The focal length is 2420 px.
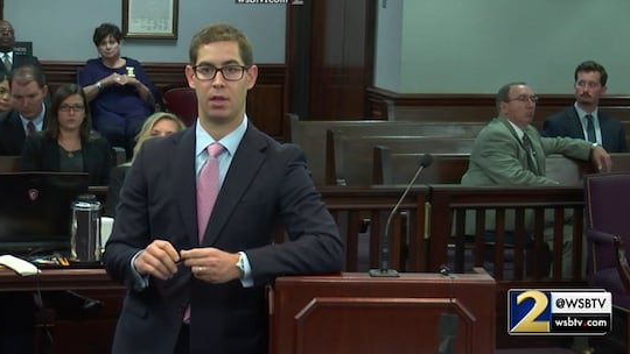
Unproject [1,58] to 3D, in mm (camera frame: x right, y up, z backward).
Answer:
(-2581, 976, -19909)

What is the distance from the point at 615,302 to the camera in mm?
10584

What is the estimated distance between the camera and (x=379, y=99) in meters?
19.0

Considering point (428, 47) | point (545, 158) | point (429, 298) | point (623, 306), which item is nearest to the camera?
point (429, 298)

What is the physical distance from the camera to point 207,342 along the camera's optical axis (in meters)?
5.00

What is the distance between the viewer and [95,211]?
8.14m

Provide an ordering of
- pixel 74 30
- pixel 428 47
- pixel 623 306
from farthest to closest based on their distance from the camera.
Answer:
pixel 74 30 → pixel 428 47 → pixel 623 306

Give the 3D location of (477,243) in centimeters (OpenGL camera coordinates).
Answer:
(75, -31, -1112)

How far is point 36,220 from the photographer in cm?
831

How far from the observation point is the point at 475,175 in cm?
1262

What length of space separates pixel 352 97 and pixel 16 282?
42.2 ft

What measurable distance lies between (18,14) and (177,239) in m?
16.9

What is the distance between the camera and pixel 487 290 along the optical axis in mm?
4855

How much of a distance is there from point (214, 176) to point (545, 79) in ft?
44.9

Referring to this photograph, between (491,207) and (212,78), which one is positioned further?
(491,207)

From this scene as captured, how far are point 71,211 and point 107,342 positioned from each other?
2.22m

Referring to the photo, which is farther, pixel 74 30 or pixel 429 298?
pixel 74 30

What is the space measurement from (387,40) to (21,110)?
22.0 feet

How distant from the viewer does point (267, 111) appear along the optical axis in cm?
2353

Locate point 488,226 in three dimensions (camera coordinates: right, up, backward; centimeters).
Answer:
(92, -26, -1277)

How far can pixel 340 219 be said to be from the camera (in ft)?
37.5

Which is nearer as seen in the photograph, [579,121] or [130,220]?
[130,220]

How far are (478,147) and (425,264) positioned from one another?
70.2 inches
